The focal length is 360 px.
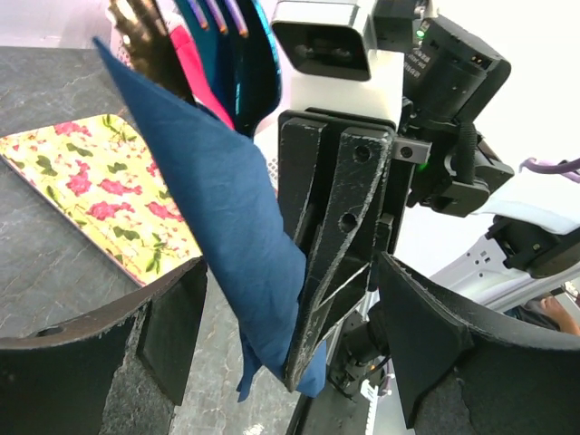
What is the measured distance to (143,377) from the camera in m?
0.09

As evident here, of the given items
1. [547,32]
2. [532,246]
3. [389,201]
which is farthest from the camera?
[547,32]

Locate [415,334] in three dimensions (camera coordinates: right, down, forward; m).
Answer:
(0.035, 0.034, 0.102)

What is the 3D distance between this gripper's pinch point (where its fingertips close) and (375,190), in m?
0.06

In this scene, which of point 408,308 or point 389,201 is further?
point 389,201

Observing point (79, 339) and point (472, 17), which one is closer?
point (79, 339)

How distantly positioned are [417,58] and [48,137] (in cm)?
50.6

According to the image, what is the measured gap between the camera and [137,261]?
0.48 metres

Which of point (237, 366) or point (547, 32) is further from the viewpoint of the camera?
point (547, 32)

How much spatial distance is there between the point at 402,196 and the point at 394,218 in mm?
14

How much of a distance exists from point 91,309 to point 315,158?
1.195 feet

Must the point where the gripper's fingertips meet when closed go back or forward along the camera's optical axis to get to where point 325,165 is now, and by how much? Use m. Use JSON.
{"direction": "forward", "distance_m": 0.019}

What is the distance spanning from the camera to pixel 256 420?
46.1 centimetres

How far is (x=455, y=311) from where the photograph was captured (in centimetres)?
8.7

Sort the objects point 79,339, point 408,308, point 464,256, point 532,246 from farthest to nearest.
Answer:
point 464,256 → point 532,246 → point 408,308 → point 79,339

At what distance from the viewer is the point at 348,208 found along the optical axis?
0.16 meters

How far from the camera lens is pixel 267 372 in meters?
0.52

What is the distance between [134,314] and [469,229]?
2.856 ft

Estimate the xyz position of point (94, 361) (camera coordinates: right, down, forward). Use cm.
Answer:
(-3.7, 2.7, 6.6)

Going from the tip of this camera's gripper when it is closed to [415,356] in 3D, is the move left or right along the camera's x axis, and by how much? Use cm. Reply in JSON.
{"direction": "right", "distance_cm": 3.7}

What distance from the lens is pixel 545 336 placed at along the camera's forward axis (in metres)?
0.07

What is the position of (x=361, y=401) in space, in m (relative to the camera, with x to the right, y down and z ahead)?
(0.114, 0.316, 0.609)

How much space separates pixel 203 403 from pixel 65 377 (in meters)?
0.42

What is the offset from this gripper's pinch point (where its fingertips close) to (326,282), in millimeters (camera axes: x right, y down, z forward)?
(17, 11, 18)

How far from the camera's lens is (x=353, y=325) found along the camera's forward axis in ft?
2.34

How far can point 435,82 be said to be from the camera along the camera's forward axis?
20.8 centimetres

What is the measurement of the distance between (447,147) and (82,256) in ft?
1.39
